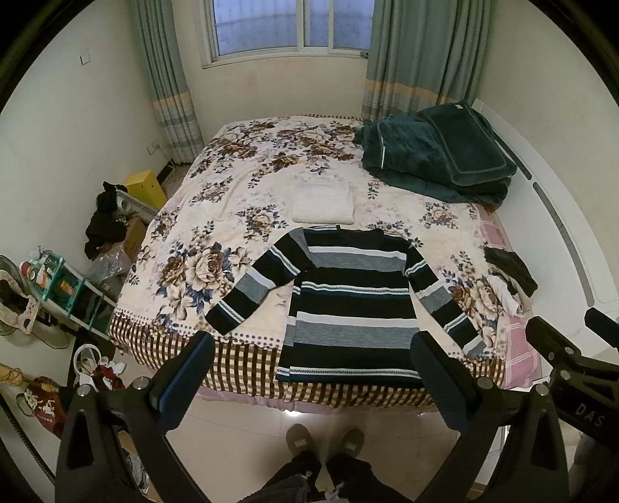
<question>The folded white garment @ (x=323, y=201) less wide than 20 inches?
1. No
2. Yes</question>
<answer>2. Yes</answer>
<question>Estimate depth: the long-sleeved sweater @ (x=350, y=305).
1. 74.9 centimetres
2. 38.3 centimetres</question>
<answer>1. 74.9 centimetres</answer>
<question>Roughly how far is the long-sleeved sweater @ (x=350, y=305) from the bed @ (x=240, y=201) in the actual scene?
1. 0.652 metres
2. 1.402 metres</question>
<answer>1. 0.652 metres</answer>
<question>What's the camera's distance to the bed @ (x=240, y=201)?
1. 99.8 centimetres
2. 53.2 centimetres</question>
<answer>1. 99.8 centimetres</answer>
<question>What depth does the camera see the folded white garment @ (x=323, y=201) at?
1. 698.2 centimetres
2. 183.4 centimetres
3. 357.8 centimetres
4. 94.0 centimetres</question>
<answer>4. 94.0 centimetres</answer>
